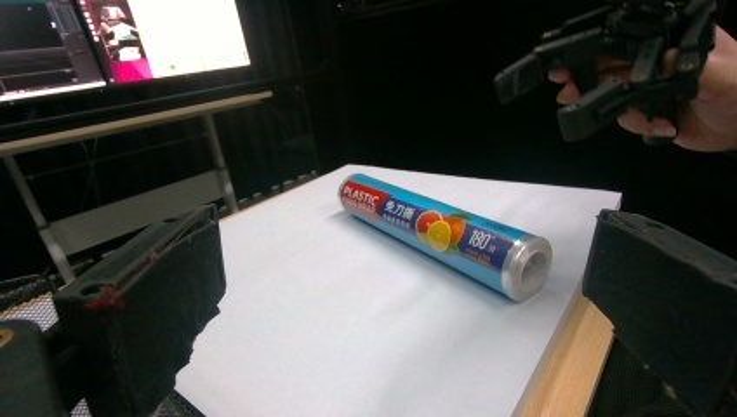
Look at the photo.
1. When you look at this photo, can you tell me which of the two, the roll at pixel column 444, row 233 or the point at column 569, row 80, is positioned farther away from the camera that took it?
Farther: the roll at pixel column 444, row 233
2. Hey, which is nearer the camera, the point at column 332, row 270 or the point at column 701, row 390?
I'd say the point at column 701, row 390.
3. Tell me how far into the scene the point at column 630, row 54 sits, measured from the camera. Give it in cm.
Estimated at 26.6 cm.
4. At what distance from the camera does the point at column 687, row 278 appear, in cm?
Depth: 6.9 cm.
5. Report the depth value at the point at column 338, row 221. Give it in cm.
Maybe 55.4 cm.
